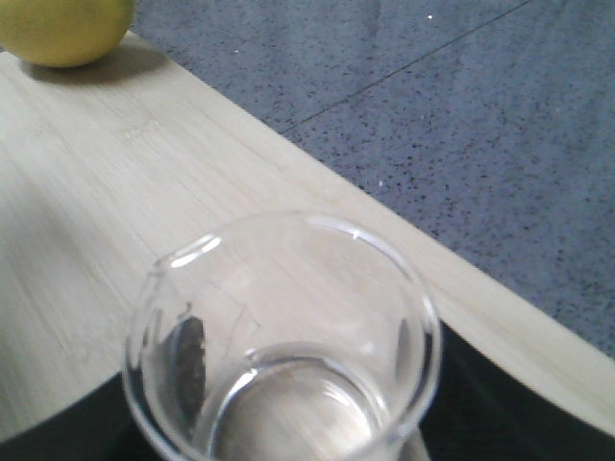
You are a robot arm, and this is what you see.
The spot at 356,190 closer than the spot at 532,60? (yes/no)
Yes.
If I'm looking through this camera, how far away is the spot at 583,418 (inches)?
4.7 inches.
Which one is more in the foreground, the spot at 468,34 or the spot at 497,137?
The spot at 497,137.
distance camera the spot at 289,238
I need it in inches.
6.5 inches.
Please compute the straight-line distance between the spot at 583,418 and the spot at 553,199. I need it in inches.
4.4 inches.
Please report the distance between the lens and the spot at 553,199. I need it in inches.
8.1 inches.
